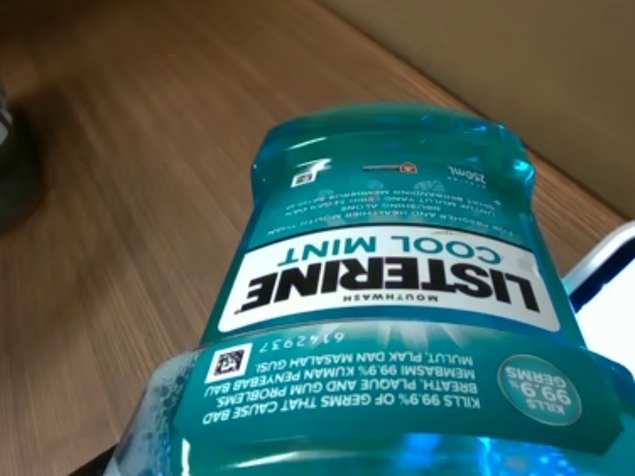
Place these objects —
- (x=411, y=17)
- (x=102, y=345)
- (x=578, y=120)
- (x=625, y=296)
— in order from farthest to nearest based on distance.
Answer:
1. (x=411, y=17)
2. (x=102, y=345)
3. (x=578, y=120)
4. (x=625, y=296)

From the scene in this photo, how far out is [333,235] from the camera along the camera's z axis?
101 mm

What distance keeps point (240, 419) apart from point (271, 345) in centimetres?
1.2

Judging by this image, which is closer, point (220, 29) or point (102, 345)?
point (102, 345)

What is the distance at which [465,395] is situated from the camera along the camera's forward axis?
64 millimetres

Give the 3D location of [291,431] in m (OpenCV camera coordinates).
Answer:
(-0.003, 0.022, 0.063)

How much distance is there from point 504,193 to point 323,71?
34.8cm

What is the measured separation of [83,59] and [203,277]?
14.78 inches

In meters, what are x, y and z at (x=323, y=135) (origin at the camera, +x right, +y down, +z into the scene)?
(0.002, -0.024, 0.131)

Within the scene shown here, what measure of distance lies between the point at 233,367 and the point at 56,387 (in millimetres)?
300

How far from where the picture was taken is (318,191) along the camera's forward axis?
0.115 m

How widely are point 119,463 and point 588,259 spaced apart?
0.154 metres

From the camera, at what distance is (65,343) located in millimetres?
354

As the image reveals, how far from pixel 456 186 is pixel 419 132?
0.85 inches

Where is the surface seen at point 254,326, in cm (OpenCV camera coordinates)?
(-1.0, 1.4, 8.8)

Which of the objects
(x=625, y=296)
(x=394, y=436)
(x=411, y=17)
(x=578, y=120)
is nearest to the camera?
(x=394, y=436)

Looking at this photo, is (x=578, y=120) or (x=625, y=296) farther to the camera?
(x=578, y=120)

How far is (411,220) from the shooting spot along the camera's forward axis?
0.103 m

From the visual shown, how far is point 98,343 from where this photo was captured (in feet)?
1.128

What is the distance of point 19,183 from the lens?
465 mm

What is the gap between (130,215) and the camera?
1.351ft

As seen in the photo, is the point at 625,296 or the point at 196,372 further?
the point at 625,296

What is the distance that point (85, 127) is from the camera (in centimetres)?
51.5
